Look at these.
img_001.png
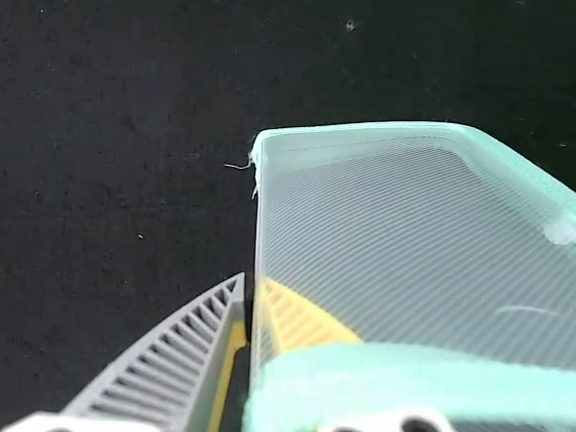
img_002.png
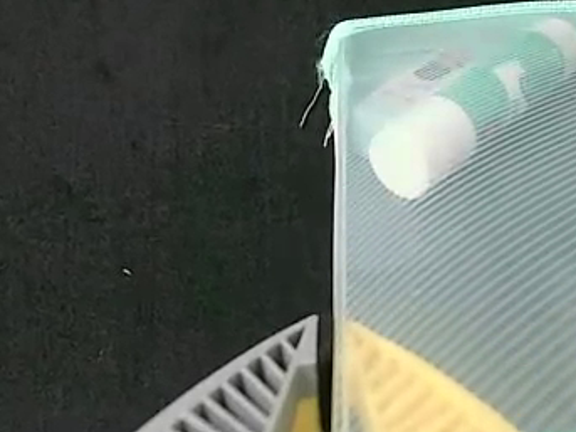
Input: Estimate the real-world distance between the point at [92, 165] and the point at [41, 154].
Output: 0.7 in
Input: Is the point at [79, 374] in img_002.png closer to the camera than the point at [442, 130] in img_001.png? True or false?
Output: False
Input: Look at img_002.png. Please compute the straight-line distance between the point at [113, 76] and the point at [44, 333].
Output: 3.4 in
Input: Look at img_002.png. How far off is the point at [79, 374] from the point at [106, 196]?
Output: 2.3 in
